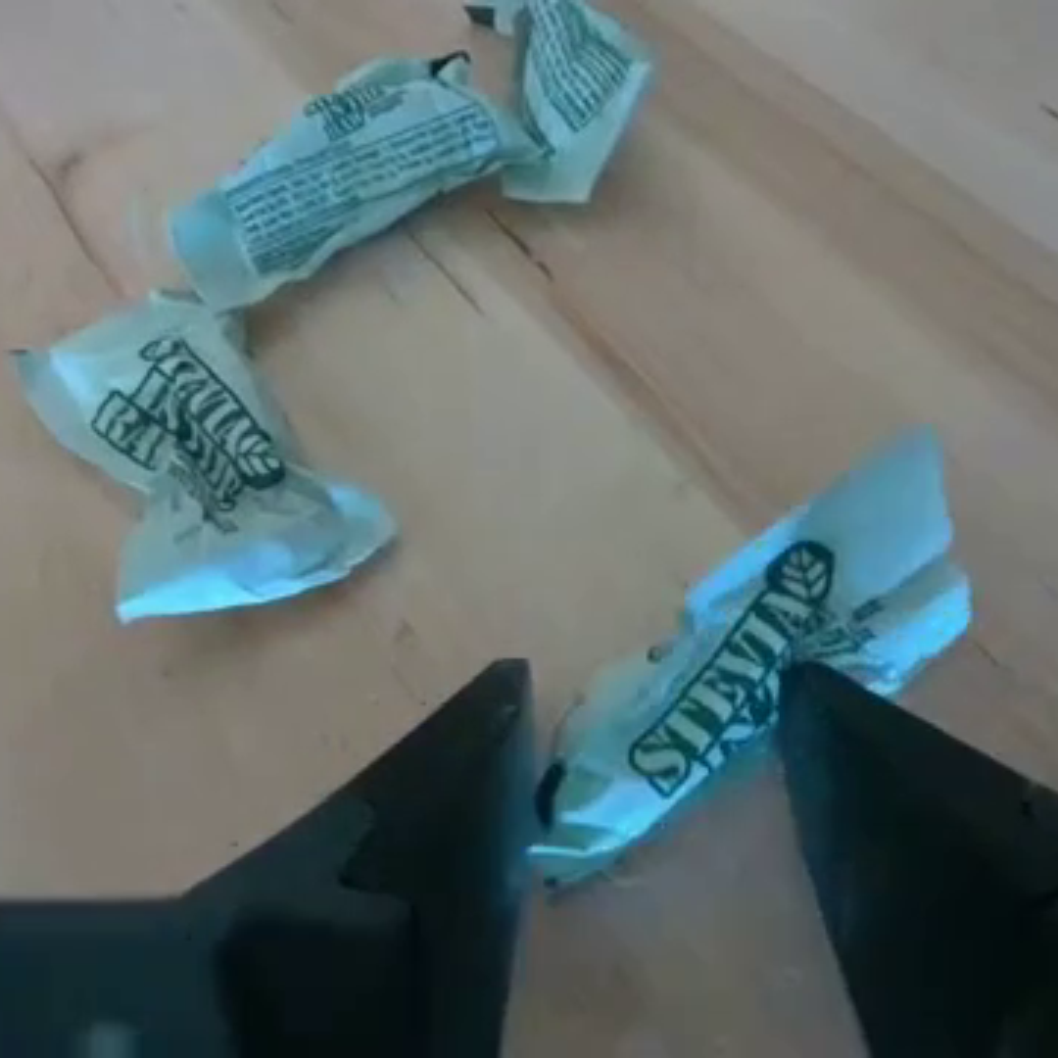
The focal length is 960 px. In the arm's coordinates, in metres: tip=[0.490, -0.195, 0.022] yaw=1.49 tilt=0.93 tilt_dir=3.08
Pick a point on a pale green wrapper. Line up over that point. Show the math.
Pale green wrapper: at (759, 662)
Spot straight below the gripper: (663, 704)
Gap right in the image ≈ 0.010 m
Gap up in the image ≈ 0.001 m
Image right, in the arm's axes = (cos(yaw), sin(yaw)) = (cos(1.49), sin(1.49)) = (0.081, 0.997)
Image up, in the arm's axes = (-sin(yaw), cos(yaw)) = (-0.997, 0.081)
Move = gap right × image right + gap up × image up = 0.010 × (0.081, 0.997) + 0.001 × (-0.997, 0.081) = (0.000, 0.010) m
New position = tip + move = (0.490, -0.195) + (0.000, 0.010) = (0.490, -0.185) m
Length of the move = √(0.000² + 0.010²) = 0.010 m
Lined up before the move (within 0.02 m)? 0.010 < 0.02, so yes
